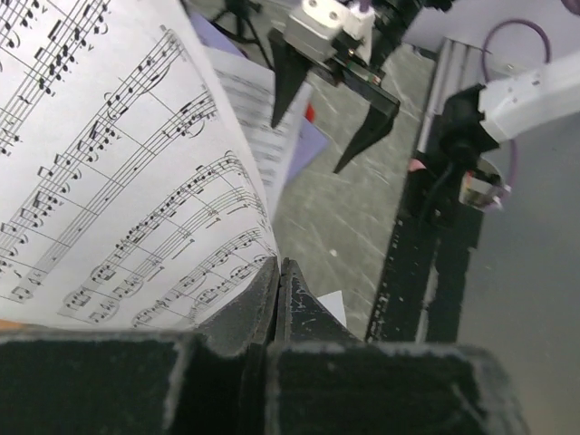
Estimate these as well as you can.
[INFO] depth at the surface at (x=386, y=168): 62 cm
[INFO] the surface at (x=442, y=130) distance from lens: 52 cm
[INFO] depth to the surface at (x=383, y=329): 52 cm
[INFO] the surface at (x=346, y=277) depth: 55 cm
